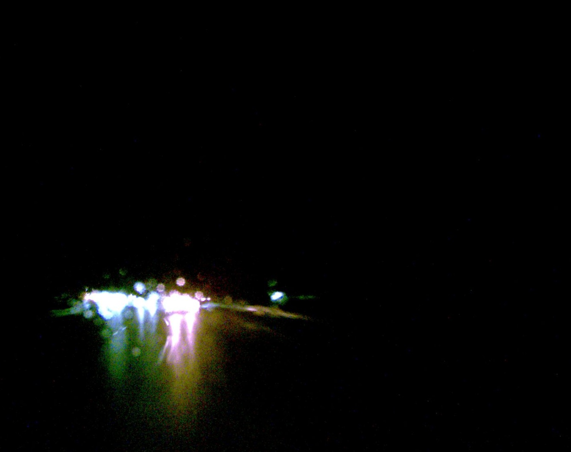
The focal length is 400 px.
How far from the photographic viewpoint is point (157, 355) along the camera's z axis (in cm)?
1006

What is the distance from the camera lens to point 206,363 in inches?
352

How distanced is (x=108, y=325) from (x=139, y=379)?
15.5 meters

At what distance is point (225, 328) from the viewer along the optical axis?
1750 centimetres

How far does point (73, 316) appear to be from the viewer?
87.7 ft

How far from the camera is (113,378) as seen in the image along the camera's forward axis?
740cm

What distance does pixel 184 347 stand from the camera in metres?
11.7

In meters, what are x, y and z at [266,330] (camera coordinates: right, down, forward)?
(-0.68, 4.15, 15.89)

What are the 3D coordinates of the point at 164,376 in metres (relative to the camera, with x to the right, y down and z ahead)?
(-2.39, 3.01, 7.51)

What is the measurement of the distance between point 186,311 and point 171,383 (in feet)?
86.7

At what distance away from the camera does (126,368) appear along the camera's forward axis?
8270mm

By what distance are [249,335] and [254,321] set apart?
5598mm

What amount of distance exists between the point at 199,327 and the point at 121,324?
5.93 meters

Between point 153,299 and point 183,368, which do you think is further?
point 153,299

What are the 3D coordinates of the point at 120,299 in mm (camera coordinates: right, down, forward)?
(-27790, 11909, 63614)

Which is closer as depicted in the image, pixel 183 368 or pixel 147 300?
pixel 183 368

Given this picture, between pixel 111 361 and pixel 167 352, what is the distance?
1.76 meters

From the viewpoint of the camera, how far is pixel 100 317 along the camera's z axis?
28.0 m

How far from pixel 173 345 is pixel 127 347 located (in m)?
1.50

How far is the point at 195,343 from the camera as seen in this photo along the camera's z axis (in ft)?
40.5
